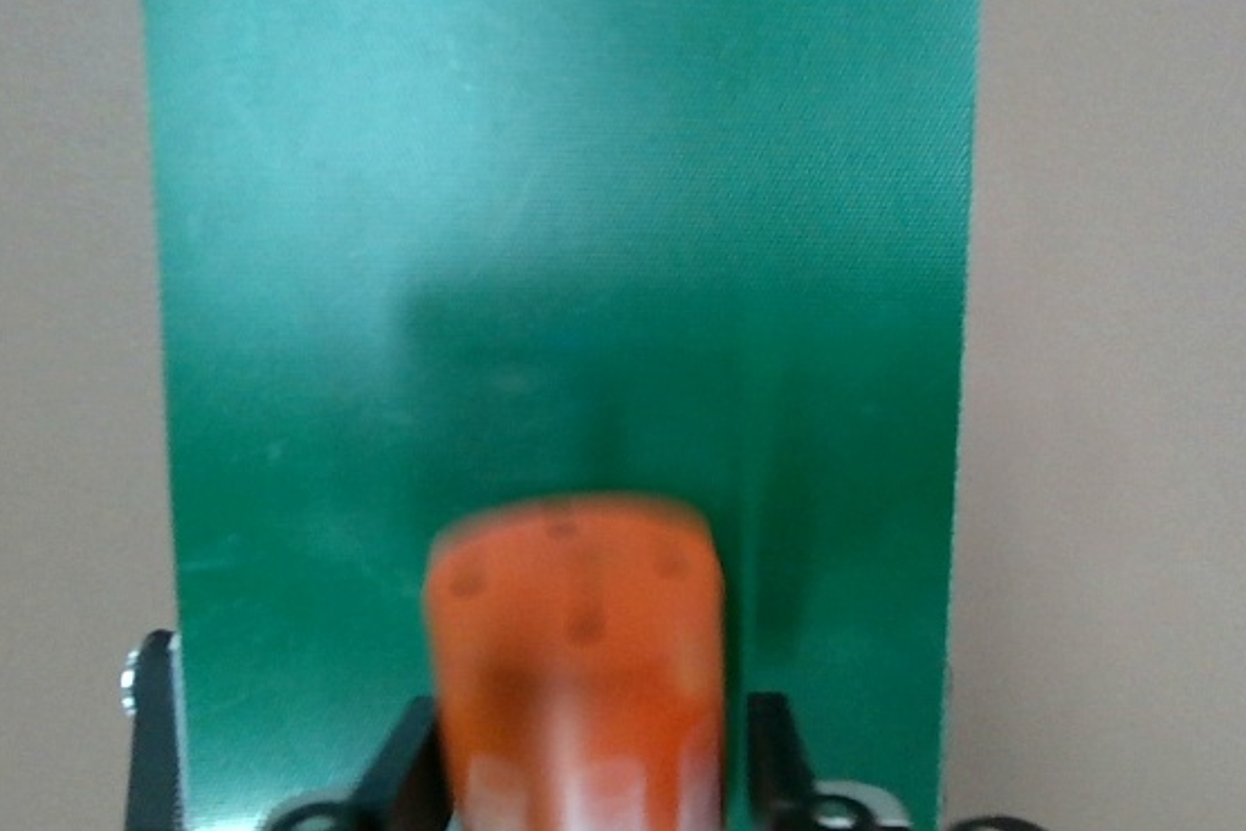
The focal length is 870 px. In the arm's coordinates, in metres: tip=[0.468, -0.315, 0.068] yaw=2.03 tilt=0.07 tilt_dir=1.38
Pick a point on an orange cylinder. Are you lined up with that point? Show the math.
Orange cylinder: pixel (578, 713)
Going straight down, the gripper lands at: (601, 738)
Gap right in the image ~ -0.002 m
Gap up in the image ~ 0.025 m
Image right, in the arm's axes = (cos(yaw), sin(yaw)) = (cos(2.03), sin(2.03)) = (-0.443, 0.896)
Image up, in the arm's axes = (-sin(yaw), cos(yaw)) = (-0.896, -0.443)
Move = gap right * image right + gap up * image up = -0.002 * (-0.443, 0.896) + 0.025 * (-0.896, -0.443) = (-0.022, -0.013) m
Target = tip + move = (0.468, -0.315) + (-0.022, -0.013) = (0.446, -0.328) m
Length of the move = sqrt((-0.022)**2 + (-0.013)**2) = 0.026 m
Lined up (within 0.02 m)? 0.026 >= 0.02, so no
